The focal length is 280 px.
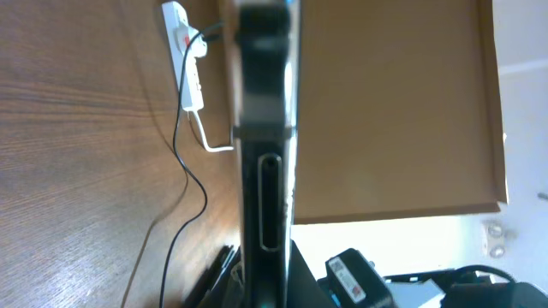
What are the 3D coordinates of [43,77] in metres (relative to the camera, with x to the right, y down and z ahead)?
(-0.224, -0.075, 0.266)

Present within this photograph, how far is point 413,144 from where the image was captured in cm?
81.9

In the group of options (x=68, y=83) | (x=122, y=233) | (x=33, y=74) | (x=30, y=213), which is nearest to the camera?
(x=30, y=213)

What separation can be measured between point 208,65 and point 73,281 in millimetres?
589

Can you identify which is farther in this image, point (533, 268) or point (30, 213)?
point (533, 268)

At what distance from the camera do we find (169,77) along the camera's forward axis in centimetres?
51.6

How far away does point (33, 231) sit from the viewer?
0.237m

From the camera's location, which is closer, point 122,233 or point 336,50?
point 122,233

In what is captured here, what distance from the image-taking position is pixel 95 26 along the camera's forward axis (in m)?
0.344

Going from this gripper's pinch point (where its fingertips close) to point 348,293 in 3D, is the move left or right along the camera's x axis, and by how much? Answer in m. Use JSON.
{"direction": "right", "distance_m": 0.046}

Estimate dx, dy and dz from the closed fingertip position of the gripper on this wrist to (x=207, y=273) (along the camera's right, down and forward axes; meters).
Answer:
(-0.132, 0.202, 0.454)

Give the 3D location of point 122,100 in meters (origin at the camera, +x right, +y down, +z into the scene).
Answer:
(-0.206, -0.073, 0.376)

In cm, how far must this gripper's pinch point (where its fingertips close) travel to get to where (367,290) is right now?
10.5

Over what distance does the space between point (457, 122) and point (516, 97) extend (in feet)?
6.194

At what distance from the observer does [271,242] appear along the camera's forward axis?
6.2 centimetres

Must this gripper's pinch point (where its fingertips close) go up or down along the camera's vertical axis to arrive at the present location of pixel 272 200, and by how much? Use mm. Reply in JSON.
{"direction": "up", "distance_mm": 24}

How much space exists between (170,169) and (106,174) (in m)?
0.146

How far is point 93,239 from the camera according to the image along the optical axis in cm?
29.6

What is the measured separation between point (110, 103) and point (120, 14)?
0.475 feet

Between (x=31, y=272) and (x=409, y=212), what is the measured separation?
0.878m

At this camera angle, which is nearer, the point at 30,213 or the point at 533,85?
the point at 30,213

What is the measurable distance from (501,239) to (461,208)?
6.879 feet

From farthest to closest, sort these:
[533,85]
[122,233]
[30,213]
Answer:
[533,85]
[122,233]
[30,213]

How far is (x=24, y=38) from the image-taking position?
0.833ft

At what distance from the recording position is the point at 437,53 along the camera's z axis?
76.8cm

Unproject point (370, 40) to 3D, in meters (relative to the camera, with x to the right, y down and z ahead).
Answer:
(0.279, -0.331, 0.804)

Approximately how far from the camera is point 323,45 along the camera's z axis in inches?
33.06
